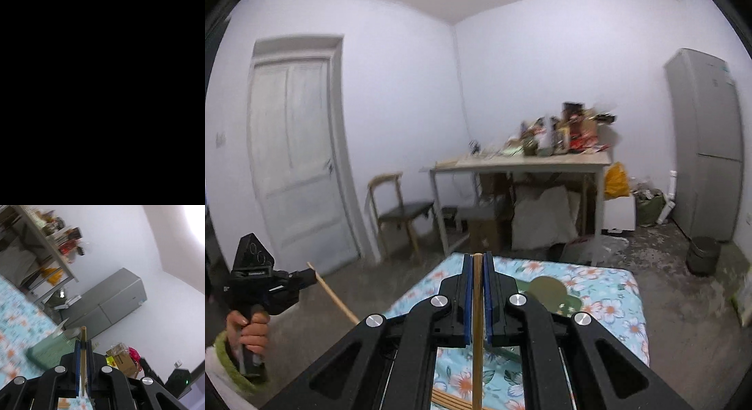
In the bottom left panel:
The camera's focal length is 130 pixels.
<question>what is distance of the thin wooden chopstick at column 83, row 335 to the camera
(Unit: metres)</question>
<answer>The depth is 0.121 metres.</answer>
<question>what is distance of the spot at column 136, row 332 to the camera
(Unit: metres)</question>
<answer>The depth is 2.369 metres.</answer>
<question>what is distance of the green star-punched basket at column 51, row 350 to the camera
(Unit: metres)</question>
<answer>The depth is 0.335 metres.</answer>
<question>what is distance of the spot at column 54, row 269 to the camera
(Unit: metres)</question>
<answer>The depth is 2.004 metres.</answer>
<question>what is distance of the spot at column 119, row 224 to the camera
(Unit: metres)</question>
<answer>The depth is 2.182 metres.</answer>
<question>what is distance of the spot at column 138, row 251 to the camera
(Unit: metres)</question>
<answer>The depth is 2.636 metres.</answer>
